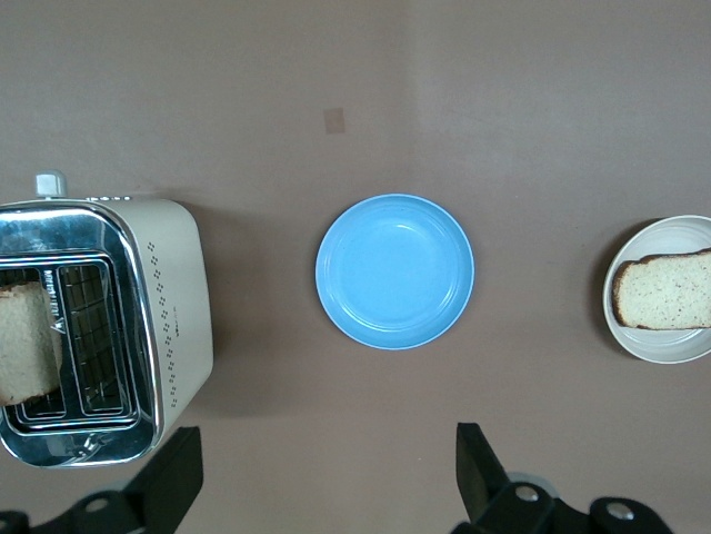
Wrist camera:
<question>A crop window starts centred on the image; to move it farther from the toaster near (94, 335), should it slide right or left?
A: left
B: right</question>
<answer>B: right</answer>
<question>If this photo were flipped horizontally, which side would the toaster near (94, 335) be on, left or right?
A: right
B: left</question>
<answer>A: right</answer>
